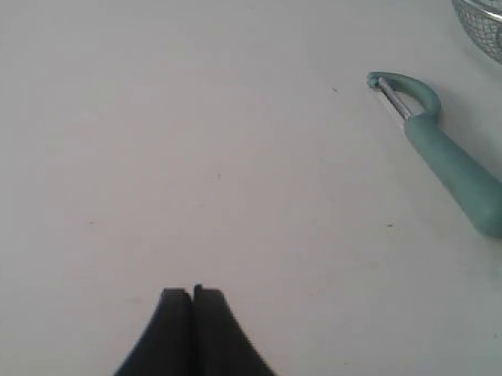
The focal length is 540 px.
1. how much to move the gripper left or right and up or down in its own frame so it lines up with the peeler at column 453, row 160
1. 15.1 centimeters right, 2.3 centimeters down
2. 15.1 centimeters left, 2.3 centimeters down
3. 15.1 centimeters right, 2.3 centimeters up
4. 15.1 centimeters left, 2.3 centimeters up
1
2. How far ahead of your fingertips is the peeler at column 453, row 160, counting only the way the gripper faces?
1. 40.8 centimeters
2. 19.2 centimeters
2
